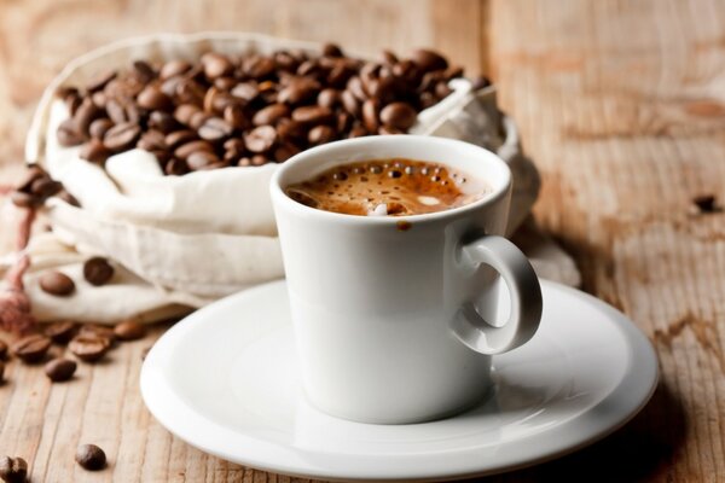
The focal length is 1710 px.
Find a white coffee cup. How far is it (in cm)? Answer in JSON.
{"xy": [401, 287], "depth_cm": 45.7}
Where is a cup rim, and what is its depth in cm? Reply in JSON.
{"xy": [393, 221], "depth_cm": 44.6}
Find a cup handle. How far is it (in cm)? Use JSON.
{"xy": [518, 298], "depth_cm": 44.1}
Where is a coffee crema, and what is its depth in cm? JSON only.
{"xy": [389, 187], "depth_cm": 48.7}
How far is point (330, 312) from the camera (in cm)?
46.8
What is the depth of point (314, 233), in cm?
45.7
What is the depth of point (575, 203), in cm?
68.4
